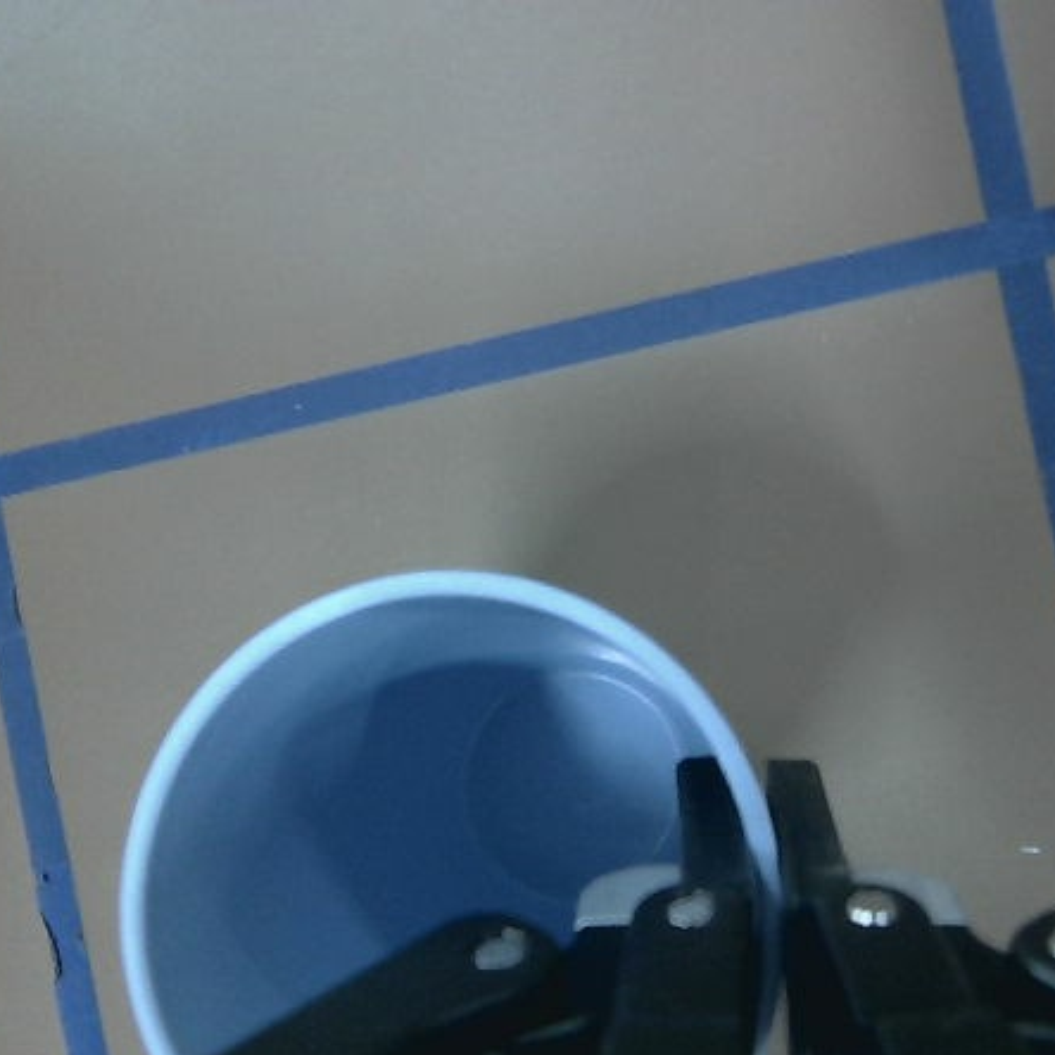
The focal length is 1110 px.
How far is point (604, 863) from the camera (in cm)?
23.1
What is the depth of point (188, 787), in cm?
15.2
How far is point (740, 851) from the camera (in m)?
0.13
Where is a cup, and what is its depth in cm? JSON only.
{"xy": [440, 747], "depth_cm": 21.1}
